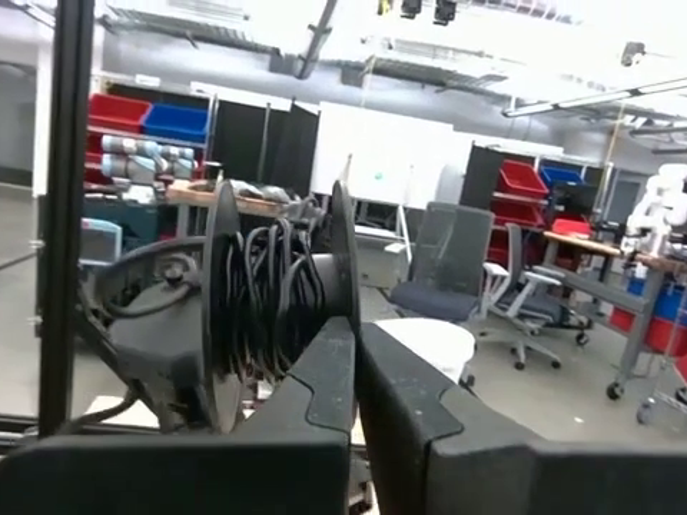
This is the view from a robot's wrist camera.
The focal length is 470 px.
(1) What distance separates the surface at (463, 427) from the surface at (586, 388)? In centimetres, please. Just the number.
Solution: 377.1
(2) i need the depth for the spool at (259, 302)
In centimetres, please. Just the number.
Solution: 11.8
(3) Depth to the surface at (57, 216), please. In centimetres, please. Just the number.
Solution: 57.3
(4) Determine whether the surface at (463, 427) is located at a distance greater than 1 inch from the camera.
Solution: Yes
